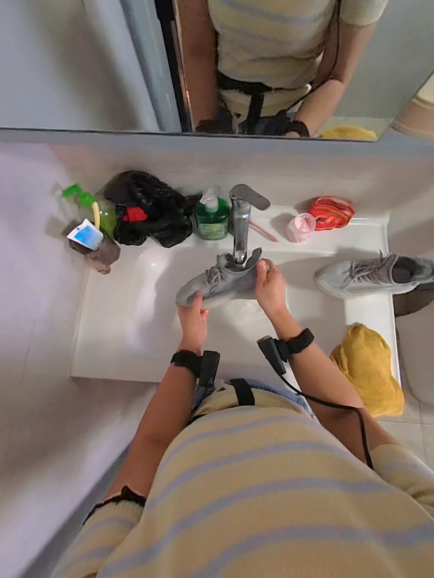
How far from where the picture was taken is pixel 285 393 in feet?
1.45

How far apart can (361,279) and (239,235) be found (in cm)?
32.1

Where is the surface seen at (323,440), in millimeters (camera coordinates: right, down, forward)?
(114, 162, 227)

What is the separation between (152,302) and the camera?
616mm

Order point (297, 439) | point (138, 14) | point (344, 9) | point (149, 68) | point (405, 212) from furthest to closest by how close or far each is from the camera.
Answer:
point (149, 68), point (138, 14), point (405, 212), point (344, 9), point (297, 439)

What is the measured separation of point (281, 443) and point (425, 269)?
0.52m

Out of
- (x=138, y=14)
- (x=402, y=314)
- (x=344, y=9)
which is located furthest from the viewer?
(x=402, y=314)

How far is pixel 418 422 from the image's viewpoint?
3.839 feet

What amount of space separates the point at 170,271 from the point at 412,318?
4.467 feet

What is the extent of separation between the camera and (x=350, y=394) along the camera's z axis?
34.6cm

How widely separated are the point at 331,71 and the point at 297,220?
30.0cm

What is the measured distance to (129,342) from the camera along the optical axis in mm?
559

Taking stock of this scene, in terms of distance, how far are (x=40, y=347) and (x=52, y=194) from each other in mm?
318

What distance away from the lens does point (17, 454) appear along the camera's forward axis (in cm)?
40.0

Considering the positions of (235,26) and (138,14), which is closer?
(235,26)

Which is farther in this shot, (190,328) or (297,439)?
(190,328)

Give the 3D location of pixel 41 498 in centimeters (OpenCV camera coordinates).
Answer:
(-37.6, 45.0, 45.6)

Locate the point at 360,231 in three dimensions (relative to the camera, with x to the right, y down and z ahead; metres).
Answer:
(0.382, -0.153, 0.569)

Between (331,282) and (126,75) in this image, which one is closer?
(331,282)

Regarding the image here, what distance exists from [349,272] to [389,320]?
0.16 metres

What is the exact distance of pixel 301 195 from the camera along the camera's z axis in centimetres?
52.9

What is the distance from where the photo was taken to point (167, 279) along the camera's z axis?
2.108 ft

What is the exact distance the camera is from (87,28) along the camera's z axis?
51.7 centimetres
